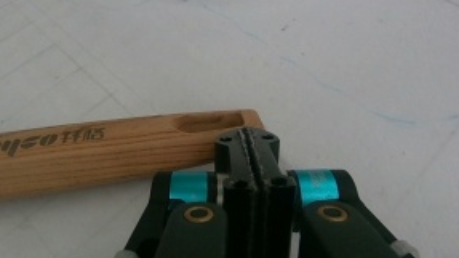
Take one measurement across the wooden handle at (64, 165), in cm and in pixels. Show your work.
Physical size ≈ 1.9 cm
Edge pixels: (59, 128), (68, 188)
Apparent size = √((68 - 59)² + (188 - 128)²) = 61 px
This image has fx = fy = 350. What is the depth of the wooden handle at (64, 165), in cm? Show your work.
Distance = focal length · physical size / apparent size = 350 · 1.9 / 61 = 10.9 cm
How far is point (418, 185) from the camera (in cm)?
11.0
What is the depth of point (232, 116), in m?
0.100
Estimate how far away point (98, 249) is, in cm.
10.4
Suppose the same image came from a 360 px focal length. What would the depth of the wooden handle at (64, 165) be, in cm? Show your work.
Distance = focal length · physical size / apparent size = 360 · 1.9 / 61 = 11.2 cm
